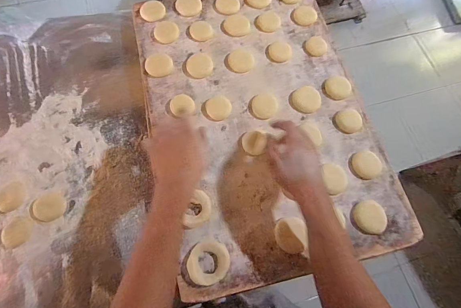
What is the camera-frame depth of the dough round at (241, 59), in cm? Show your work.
Opposite edges: (225, 61), (254, 61)
Actual size across the view ≈ 6.3 cm
Apparent size = 254 - 225 = 29 px
Focal length ≈ 290 px
Depth = focal length · actual size / apparent size = 290 · 6.3 / 29 = 63.0 cm
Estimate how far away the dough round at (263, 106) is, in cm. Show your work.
Opposite edges: (248, 106), (278, 106)
Actual size across the view ≈ 5.9 cm
Apparent size = 278 - 248 = 30 px
Depth = focal length · actual size / apparent size = 290 · 5.9 / 30 = 57.0 cm
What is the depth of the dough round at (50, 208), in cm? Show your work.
Opposite edges: (30, 207), (67, 207)
Actual size across the view ≈ 6.6 cm
Apparent size = 67 - 30 = 37 px
Depth = focal length · actual size / apparent size = 290 · 6.6 / 37 = 51.7 cm
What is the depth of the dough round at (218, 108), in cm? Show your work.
Opposite edges: (202, 108), (232, 108)
Actual size across the view ≈ 5.8 cm
Apparent size = 232 - 202 = 30 px
Depth = focal length · actual size / apparent size = 290 · 5.8 / 30 = 56.1 cm
